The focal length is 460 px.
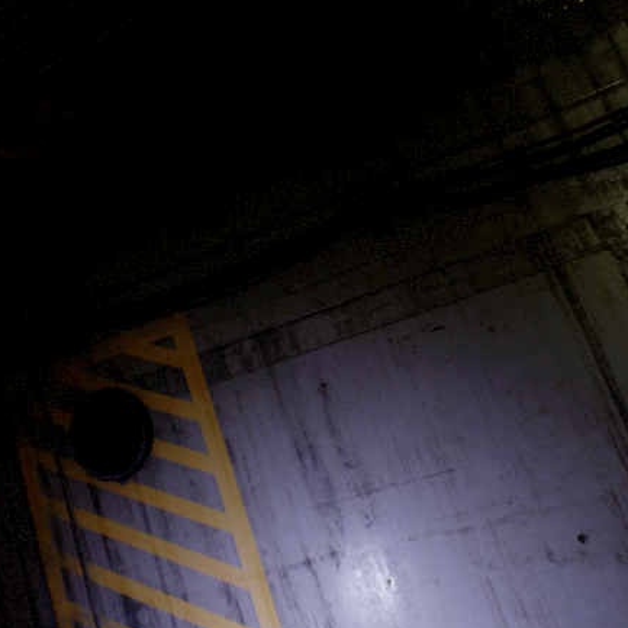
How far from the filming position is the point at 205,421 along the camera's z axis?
13.2ft

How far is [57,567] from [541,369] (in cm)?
452

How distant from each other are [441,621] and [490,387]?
1.78m

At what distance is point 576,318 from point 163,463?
11.6 feet

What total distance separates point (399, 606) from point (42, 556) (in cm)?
321

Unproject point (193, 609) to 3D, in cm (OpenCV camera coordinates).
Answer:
(-105, 251, 395)

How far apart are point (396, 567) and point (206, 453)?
1.74 meters

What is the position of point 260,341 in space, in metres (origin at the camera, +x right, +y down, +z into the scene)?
(-0.48, 0.23, 3.99)

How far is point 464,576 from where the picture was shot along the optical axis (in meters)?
3.69

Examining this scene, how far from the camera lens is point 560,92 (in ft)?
12.4

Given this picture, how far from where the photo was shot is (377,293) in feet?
12.7

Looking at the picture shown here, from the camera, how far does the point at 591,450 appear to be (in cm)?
362

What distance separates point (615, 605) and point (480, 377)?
5.67ft

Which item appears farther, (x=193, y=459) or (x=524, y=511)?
(x=193, y=459)

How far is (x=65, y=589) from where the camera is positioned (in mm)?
4117

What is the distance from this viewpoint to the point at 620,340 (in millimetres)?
3628

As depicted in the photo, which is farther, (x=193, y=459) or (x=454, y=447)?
(x=193, y=459)

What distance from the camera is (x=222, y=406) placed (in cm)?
400

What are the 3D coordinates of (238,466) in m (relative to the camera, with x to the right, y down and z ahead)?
(-0.67, 1.29, 3.96)

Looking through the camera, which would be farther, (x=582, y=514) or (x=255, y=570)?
(x=255, y=570)

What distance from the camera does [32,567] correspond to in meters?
4.17
